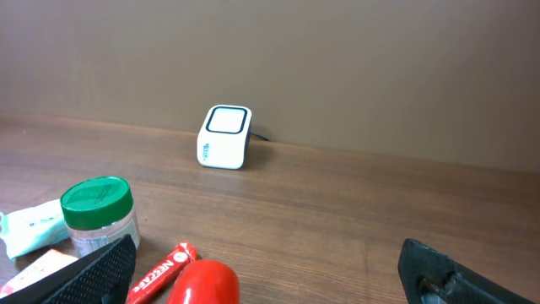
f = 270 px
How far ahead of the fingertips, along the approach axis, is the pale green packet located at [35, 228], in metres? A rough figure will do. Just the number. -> 0.17
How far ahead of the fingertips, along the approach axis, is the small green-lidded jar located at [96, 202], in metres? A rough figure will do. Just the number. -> 0.16
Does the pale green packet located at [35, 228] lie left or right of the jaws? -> left
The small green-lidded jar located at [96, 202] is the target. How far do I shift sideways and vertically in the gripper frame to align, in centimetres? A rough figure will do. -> left by 17 and down by 9
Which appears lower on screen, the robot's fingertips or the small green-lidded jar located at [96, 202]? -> the robot's fingertips
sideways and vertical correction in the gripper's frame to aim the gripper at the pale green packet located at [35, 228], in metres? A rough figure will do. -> left by 0.27 and down by 0.14
